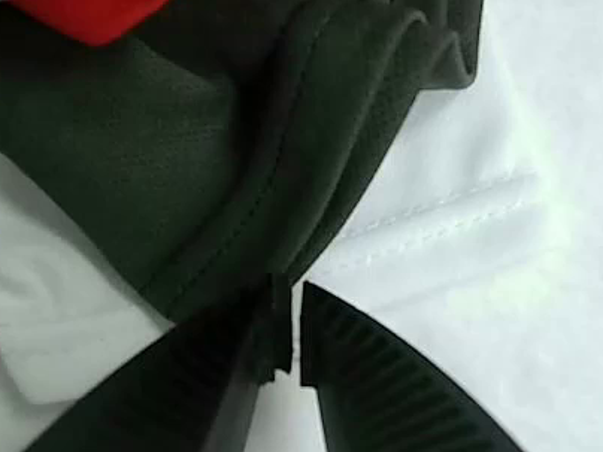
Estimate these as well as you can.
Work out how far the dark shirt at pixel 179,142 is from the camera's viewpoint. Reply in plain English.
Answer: That's 13.3 centimetres.
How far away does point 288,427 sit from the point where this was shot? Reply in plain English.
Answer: I'd say 13.9 centimetres.
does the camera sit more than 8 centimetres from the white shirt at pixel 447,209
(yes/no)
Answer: Yes.
